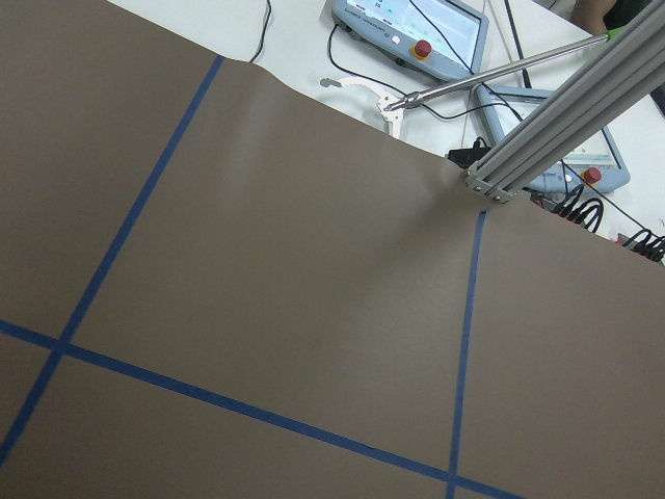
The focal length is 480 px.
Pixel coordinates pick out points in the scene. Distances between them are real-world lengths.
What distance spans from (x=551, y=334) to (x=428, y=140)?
0.383m

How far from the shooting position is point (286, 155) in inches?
23.22

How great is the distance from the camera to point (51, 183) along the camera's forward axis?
1.576ft

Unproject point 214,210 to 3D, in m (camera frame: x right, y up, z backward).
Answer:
(-0.130, 0.046, -0.529)

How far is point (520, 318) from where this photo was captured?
61.4 centimetres

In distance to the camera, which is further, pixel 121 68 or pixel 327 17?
pixel 327 17

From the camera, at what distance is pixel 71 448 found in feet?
1.311

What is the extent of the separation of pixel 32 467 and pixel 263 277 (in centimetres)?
25.8

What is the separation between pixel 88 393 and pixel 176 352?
0.260ft

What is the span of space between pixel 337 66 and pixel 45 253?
0.566m

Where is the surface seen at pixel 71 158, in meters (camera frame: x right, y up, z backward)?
(-0.270, 0.097, -0.497)

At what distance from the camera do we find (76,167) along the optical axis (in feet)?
1.625

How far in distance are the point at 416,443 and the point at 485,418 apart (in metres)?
0.094

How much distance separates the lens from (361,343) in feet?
1.727

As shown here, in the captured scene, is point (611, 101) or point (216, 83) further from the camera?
point (216, 83)

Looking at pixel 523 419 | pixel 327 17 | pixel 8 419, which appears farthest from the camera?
pixel 327 17

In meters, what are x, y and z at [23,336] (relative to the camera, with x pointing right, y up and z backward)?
(-0.270, -0.073, -0.420)

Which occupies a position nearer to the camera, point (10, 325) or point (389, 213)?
point (10, 325)

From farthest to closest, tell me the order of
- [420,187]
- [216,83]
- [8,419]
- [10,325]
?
[420,187] > [216,83] > [10,325] > [8,419]

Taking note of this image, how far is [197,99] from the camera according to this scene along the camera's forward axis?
57.8 centimetres

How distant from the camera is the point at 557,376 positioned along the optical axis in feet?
1.964

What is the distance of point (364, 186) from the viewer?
0.612 m

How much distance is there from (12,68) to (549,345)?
700 millimetres
